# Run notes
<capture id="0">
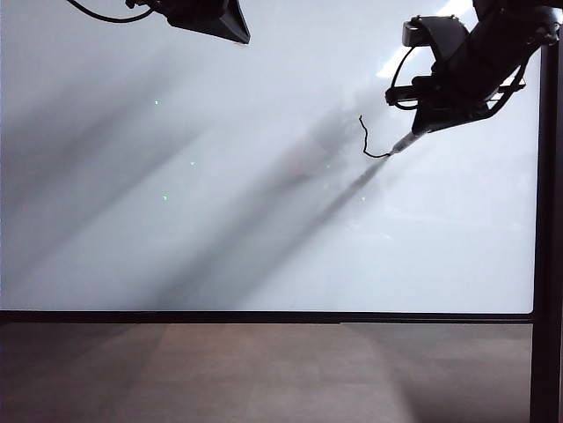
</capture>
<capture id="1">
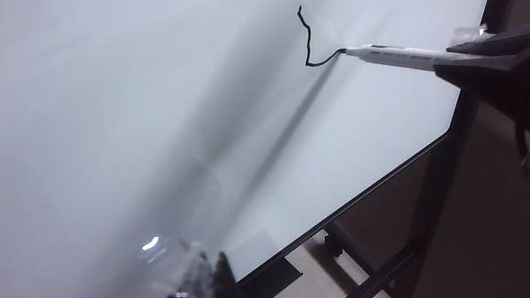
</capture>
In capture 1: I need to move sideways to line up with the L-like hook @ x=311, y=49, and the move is six centimetres to the right.
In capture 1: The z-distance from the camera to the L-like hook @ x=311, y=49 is thirty-four centimetres.
